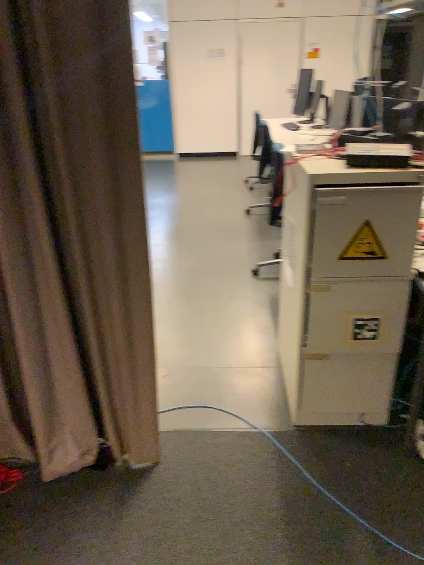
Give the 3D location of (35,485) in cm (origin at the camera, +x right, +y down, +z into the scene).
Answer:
(-67, 80, 180)

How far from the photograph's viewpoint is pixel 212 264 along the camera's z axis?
3.79 meters

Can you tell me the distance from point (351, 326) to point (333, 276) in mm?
232

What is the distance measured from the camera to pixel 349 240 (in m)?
1.67

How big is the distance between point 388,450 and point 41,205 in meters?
1.64

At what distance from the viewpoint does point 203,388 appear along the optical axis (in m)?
2.34

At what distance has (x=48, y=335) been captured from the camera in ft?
5.36

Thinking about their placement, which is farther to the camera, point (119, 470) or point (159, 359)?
point (159, 359)

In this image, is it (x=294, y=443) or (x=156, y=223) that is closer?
(x=294, y=443)

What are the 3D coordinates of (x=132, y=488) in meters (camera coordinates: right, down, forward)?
(-0.30, 0.80, 1.78)

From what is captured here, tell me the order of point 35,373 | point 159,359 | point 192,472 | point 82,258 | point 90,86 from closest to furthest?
point 90,86, point 82,258, point 35,373, point 192,472, point 159,359

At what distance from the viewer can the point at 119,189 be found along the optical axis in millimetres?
1448

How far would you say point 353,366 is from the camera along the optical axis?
194 centimetres

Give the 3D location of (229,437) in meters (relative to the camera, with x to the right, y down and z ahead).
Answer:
(0.08, 0.69, 2.02)

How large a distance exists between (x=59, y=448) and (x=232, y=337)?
1.24m

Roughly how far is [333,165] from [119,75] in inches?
31.8

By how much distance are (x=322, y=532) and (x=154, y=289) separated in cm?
210

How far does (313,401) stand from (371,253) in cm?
72

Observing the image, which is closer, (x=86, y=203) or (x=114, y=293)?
(x=86, y=203)

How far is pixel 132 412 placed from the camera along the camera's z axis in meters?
1.80

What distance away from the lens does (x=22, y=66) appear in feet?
4.37

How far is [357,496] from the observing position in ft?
5.66

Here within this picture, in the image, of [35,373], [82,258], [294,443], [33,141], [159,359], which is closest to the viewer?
[33,141]
